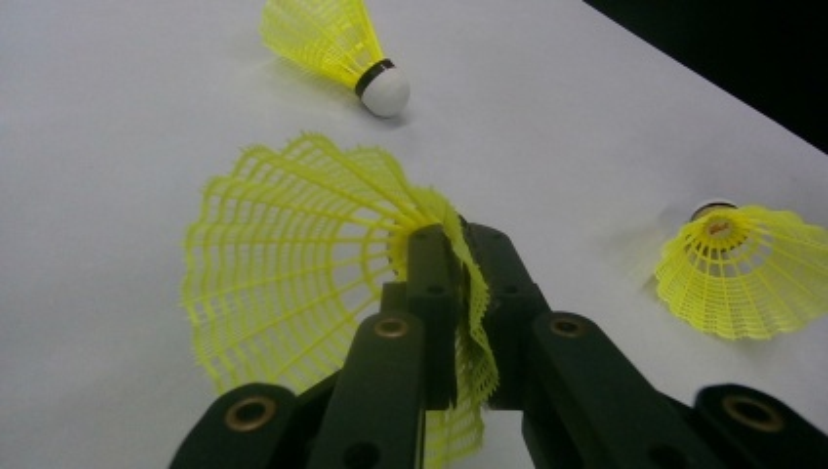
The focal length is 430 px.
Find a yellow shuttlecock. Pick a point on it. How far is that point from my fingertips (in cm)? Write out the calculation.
Where the fingertips would meet: pixel (450, 262), depth ≈ 11.4 cm
Yellow shuttlecock: pixel (743, 266), depth ≈ 21.5 cm
Forward = object depth - fingertip depth = 21.5 - 11.4 = 10.1 cm
Right of the fingertips ≈ 15.8 cm
Down from the fingertips ≈ 0.9 cm
Distance = √(forward² + right² + down²) = √(10.1² + 15.8² + 0.9²) = 18.8 cm
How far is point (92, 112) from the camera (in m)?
0.19
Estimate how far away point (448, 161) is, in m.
0.23
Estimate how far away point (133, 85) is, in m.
0.21
